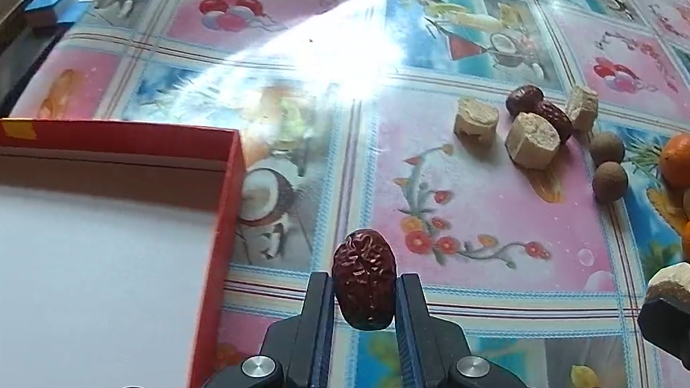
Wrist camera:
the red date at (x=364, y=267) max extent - 3.0 centimeters
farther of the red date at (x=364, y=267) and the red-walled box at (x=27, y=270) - the red-walled box
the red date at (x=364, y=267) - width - 1.7 centimeters
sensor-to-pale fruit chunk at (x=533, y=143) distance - 21.2 centimeters
